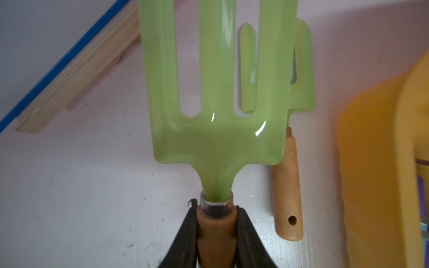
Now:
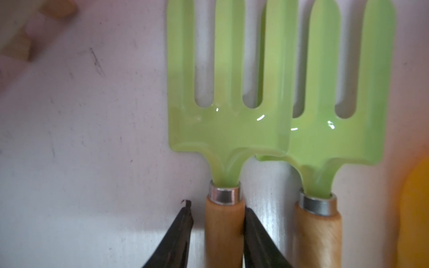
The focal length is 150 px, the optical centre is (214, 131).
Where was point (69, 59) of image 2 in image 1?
[138, 62]
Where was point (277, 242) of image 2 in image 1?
[261, 171]
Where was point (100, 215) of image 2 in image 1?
[148, 152]
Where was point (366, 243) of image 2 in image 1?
[322, 170]
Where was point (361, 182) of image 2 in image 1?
[313, 127]
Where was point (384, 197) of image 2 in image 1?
[329, 137]
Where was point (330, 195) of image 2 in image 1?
[288, 128]
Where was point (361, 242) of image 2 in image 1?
[318, 170]
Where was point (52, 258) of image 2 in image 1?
[116, 181]
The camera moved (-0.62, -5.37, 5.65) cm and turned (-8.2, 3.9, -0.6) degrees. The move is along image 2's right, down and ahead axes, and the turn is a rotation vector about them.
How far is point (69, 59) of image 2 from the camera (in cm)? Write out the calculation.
Same point in image 1: (138, 62)
Lens distortion: small, but non-square pixels can throw off triangulation
Depth by eye ≈ 8.8 cm
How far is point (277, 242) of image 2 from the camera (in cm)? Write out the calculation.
Same point in image 1: (261, 171)
Lens distortion: small, but non-square pixels can throw off triangulation
Depth by eye ≈ 9.9 cm
